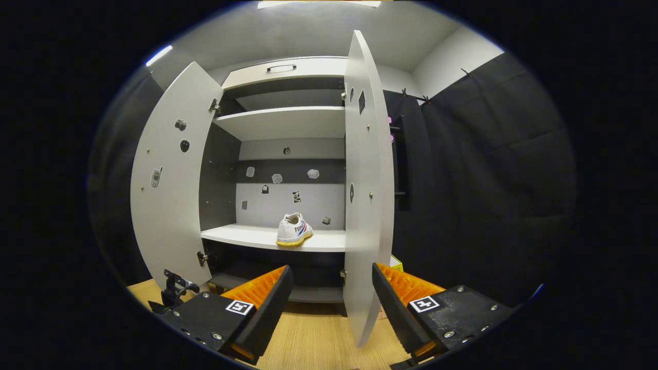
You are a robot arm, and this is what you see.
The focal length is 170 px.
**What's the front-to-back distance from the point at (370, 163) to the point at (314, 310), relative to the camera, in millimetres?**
From the camera, the point at (314, 310) is more distant than the point at (370, 163) by 258 millimeters.

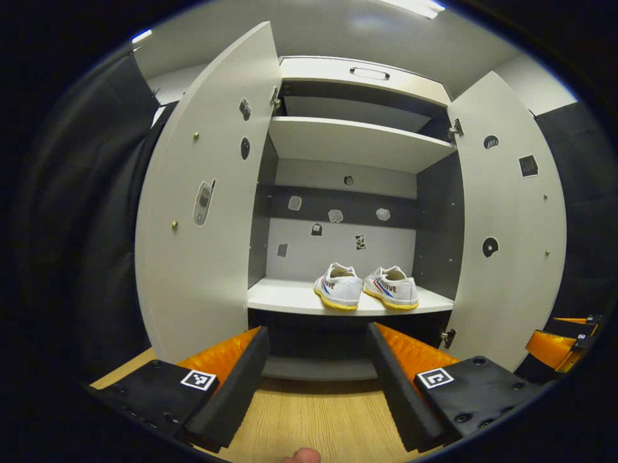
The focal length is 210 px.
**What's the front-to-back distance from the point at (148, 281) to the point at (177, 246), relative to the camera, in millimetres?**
From the camera, the point at (177, 246) is more distant than the point at (148, 281) by 42 millimeters.

